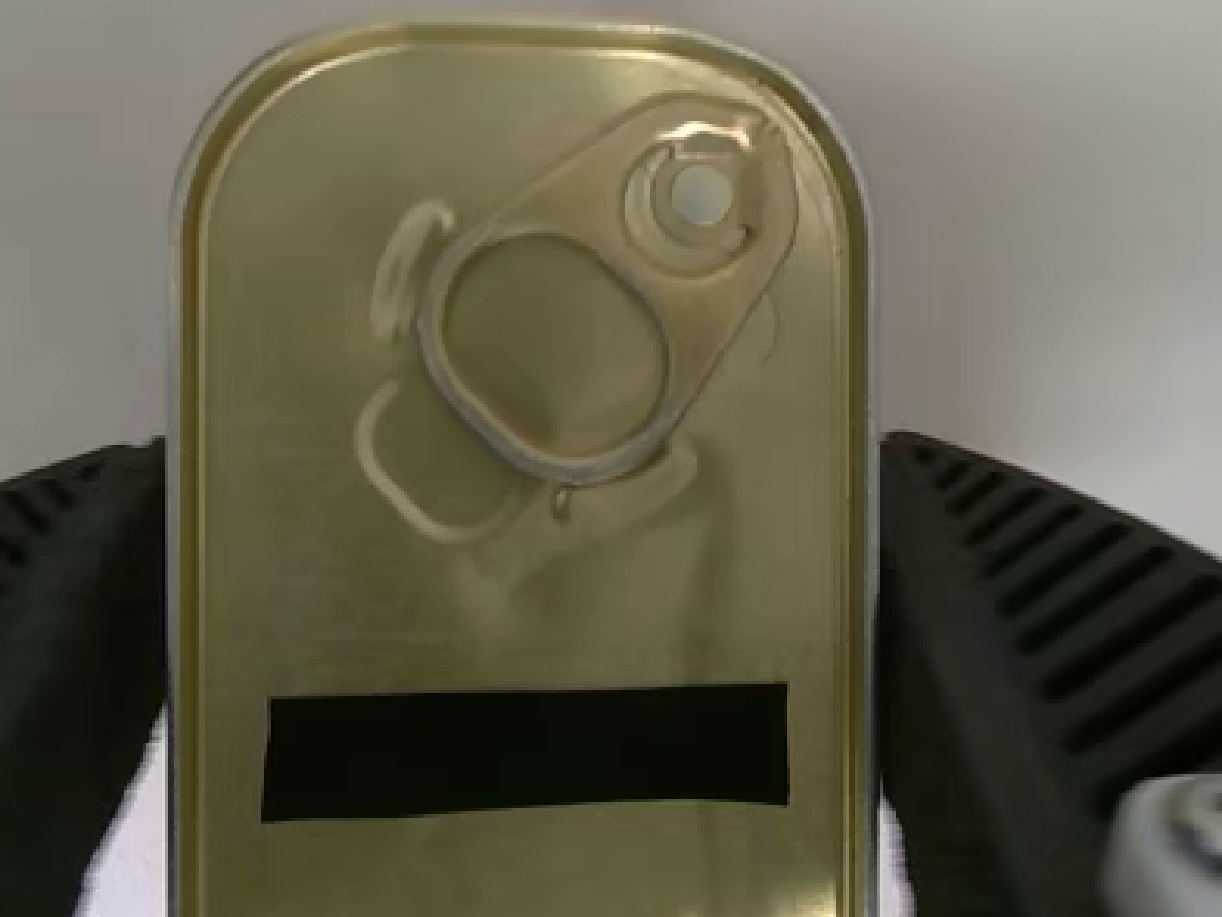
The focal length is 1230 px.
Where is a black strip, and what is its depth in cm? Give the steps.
Pixel: (495, 750)
Edge pixels: (266, 760), (785, 741)
Size in the image = sqrt((785 - 266)^2 + (760 - 741)^2) = 519 px
Real size: about 3.9 cm
Distance = focal length * real size / size in the image = 1230 * 3.9 / 519 = 9.2 cm
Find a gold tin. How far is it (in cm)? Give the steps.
Pixel: (523, 442)
Edge pixels: (172, 581), (869, 581)
Size in the image = 869 - 172 = 697 px
Real size: about 5.3 cm
Distance = focal length * real size / size in the image = 1230 * 5.3 / 697 = 9.4 cm
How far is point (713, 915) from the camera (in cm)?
9.3
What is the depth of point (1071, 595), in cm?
8.9
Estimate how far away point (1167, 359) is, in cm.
14.2
